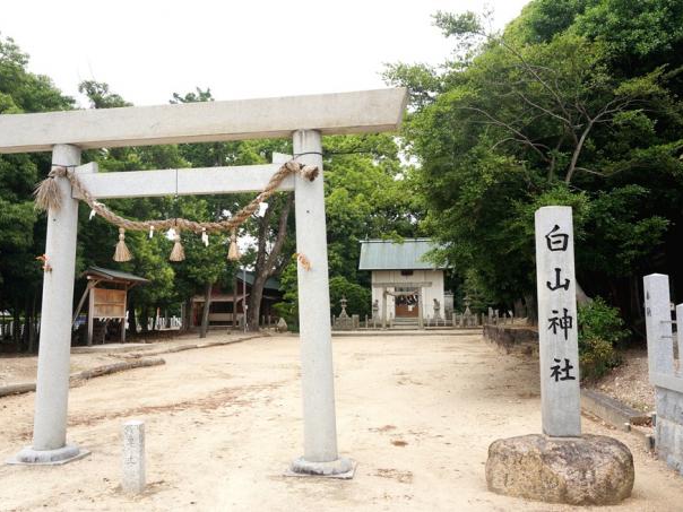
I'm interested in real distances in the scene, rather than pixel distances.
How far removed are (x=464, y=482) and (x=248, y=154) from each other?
26279 millimetres

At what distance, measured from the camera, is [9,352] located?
785 inches

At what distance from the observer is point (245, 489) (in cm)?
548

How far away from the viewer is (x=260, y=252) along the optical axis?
33826mm

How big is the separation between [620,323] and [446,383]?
3.98 meters

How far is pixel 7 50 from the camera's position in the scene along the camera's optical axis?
18062 mm

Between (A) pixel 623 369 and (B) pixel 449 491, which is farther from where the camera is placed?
(A) pixel 623 369

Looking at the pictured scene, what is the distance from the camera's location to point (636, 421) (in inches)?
312

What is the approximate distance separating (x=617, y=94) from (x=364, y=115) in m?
7.12

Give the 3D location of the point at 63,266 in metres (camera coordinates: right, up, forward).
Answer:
(-3.33, -0.12, 6.58)

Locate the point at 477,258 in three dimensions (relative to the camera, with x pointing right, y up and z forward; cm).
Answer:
(295, -5, 1211)

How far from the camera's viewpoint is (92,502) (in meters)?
5.04

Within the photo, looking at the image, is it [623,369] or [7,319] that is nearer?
[623,369]

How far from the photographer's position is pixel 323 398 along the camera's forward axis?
230 inches

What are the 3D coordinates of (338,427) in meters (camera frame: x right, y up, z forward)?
(-0.05, -2.66, 8.61)

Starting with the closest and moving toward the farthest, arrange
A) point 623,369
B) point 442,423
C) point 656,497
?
point 656,497 < point 442,423 < point 623,369

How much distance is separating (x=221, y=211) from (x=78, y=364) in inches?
727

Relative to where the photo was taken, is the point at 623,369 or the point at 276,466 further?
the point at 623,369

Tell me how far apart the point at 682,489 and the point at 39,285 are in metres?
17.4

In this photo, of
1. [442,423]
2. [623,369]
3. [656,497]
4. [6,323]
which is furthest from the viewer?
[6,323]

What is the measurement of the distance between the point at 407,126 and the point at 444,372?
6.48m

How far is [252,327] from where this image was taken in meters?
33.1

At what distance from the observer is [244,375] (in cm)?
1417
